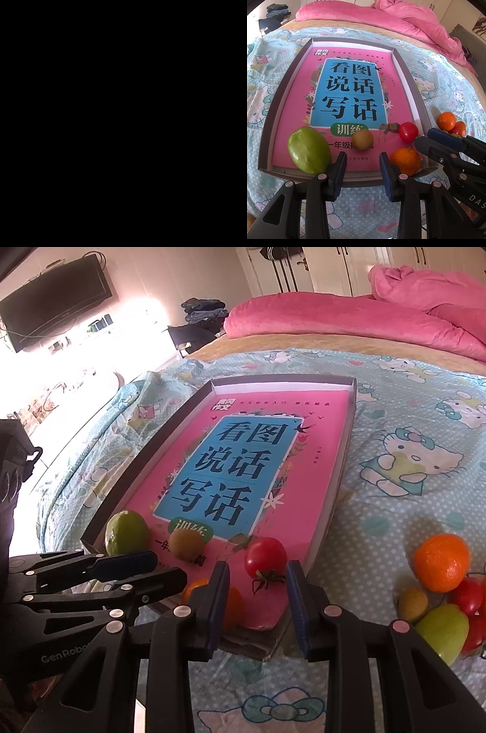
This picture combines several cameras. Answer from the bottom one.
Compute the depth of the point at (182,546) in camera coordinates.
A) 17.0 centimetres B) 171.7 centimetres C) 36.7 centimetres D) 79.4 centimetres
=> A
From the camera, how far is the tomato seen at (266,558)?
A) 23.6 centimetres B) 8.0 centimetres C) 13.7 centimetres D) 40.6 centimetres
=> C
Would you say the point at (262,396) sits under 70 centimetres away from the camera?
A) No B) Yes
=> B
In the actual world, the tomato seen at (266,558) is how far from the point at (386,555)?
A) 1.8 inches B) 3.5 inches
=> B
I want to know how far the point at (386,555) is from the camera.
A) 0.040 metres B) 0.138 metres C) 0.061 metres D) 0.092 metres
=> B
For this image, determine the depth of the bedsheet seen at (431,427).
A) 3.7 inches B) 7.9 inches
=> B
